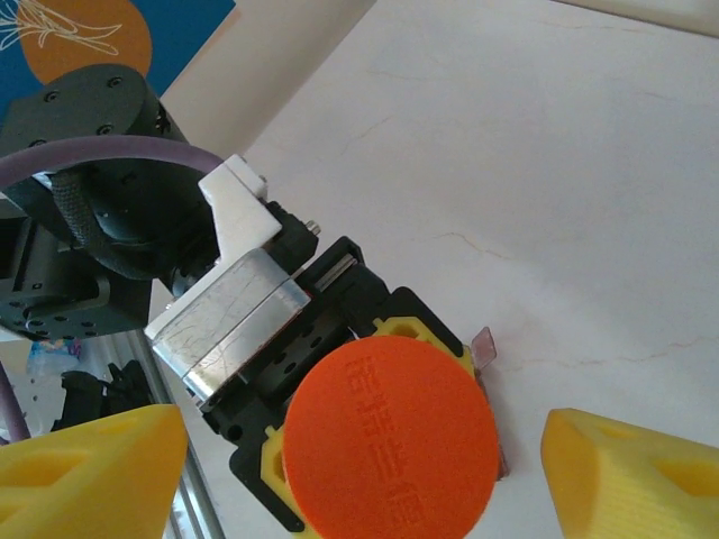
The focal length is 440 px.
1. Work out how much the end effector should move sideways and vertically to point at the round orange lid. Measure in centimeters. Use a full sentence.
The sideways and vertical offset from the gripper's axis to the round orange lid is 0.6 centimetres right and 0.5 centimetres down.
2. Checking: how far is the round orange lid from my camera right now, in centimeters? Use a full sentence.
Judging by eye, the round orange lid is 9.5 centimetres from the camera.
